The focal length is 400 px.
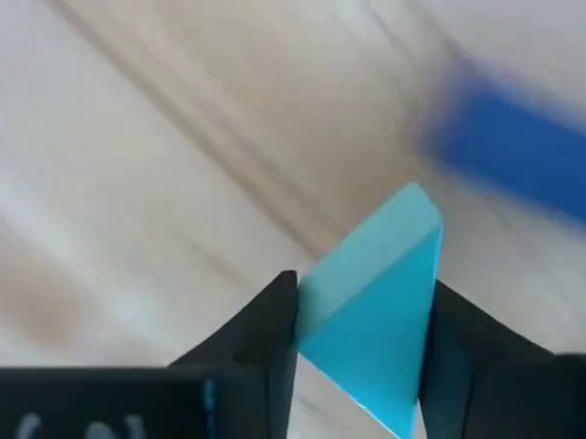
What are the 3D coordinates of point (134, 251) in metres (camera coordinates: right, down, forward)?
(-0.062, 0.013, 0.156)

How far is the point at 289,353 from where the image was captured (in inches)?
3.20

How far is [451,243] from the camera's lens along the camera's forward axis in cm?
12.8

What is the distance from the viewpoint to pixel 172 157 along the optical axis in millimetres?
144

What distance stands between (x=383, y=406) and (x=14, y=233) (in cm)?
16.3

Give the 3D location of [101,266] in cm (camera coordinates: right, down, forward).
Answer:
(-7.7, 1.9, 16.1)

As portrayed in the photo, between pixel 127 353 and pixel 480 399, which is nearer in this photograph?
pixel 480 399

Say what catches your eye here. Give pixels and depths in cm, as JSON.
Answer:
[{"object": "small light cyan triangular block", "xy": [380, 310], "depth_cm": 8.0}, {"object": "dark blue bar", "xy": [557, 172], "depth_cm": 11.7}]

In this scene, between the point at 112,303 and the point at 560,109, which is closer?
the point at 560,109

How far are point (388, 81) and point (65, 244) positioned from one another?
0.459ft

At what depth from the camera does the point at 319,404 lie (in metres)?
0.151

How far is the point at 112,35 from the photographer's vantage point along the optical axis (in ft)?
0.459

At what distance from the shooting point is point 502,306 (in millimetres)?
128

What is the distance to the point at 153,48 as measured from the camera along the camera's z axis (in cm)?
13.8

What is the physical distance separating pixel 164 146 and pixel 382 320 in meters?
0.102

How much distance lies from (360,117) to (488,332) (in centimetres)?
8.0

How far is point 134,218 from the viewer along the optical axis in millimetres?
153

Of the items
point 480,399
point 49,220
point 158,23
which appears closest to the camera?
point 480,399
